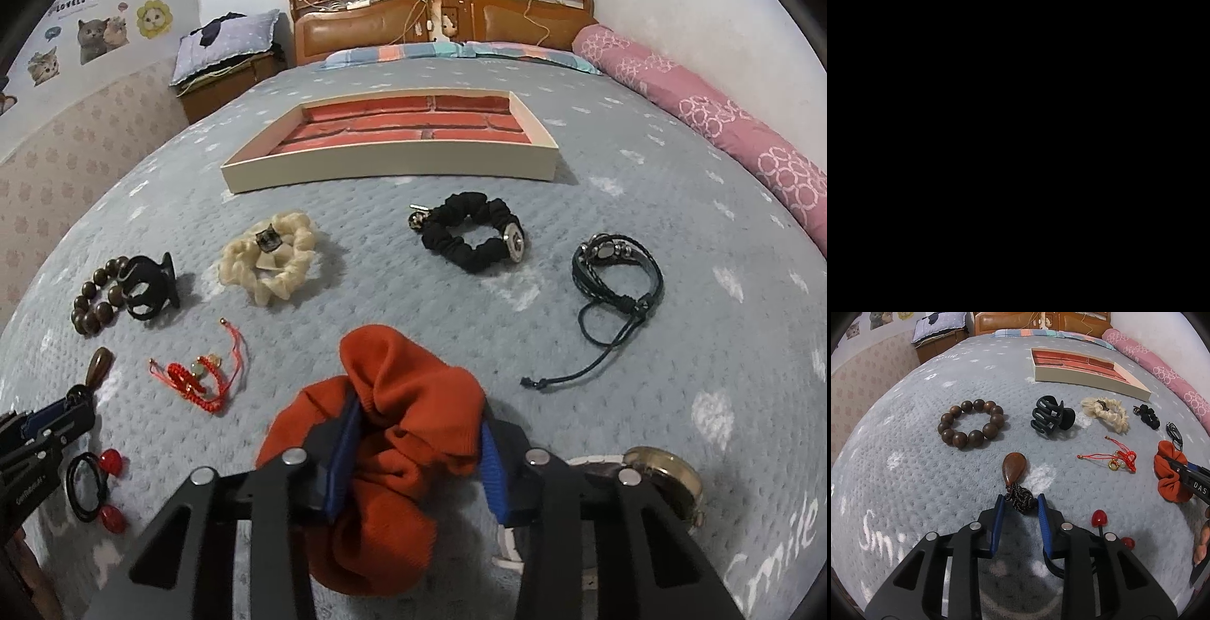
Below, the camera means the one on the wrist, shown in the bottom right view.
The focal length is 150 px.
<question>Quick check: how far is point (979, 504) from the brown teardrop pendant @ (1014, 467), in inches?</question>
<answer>That's roughly 1.9 inches.</answer>
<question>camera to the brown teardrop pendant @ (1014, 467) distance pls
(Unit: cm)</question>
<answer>13.9 centimeters or so.</answer>
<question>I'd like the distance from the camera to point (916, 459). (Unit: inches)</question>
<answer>5.9 inches or so.</answer>
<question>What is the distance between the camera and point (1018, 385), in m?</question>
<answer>Point (1018, 385) sits about 0.255 meters away.</answer>
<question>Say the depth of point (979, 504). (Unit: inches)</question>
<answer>Its depth is about 4.8 inches.</answer>
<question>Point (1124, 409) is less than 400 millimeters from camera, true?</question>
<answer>Yes</answer>
